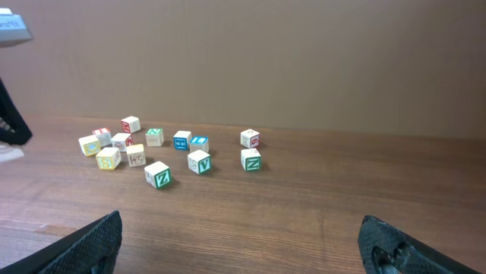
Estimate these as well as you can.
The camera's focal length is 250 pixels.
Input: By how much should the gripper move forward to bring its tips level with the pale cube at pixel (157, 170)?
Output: The pale cube at pixel (157, 170) lies ahead of the gripper tips, along the gripper axis, by 273 millimeters.
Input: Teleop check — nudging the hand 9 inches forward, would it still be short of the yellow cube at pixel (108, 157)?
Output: yes
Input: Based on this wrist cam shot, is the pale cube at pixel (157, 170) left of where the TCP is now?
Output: yes
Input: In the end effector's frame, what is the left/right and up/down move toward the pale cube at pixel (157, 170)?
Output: Aligning the claw with the pale cube at pixel (157, 170) in the gripper's frame takes 138 millimeters left and 148 millimeters down.
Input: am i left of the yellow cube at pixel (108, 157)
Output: no
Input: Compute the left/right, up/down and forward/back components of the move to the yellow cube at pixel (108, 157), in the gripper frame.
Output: The hand-frame displacement from the fingertips to the yellow cube at pixel (108, 157) is 244 millimeters left, 150 millimeters down and 320 millimeters forward.
